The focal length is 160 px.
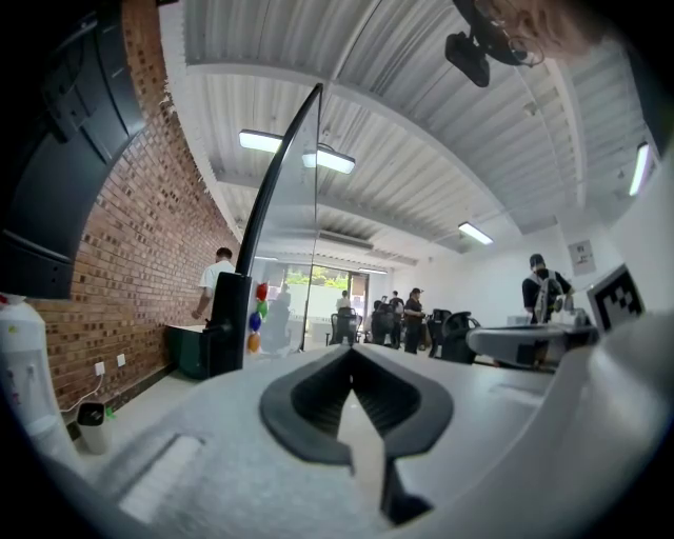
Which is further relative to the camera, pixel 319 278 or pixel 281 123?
pixel 319 278

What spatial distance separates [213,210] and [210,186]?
0.40 metres

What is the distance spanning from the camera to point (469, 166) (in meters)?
1.22

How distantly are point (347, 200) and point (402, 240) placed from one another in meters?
1.69

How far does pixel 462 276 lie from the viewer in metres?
3.11

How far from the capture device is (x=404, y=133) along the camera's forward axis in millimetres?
1214

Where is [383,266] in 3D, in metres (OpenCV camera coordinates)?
(1.226, -0.001, 4.461)

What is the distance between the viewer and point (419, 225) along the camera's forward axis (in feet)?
9.19

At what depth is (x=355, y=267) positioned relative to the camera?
13.969ft

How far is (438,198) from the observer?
6.566 ft

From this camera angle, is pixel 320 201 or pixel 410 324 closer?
pixel 320 201

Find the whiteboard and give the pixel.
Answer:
(277, 191)

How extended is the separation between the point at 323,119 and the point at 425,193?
1600 mm

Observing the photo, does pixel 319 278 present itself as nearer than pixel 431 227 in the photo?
No

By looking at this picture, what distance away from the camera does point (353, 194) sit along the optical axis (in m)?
2.20

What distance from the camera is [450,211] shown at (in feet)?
7.27

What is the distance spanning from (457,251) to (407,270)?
1.59 m

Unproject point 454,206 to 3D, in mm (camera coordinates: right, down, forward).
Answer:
(1773, -942, 2096)
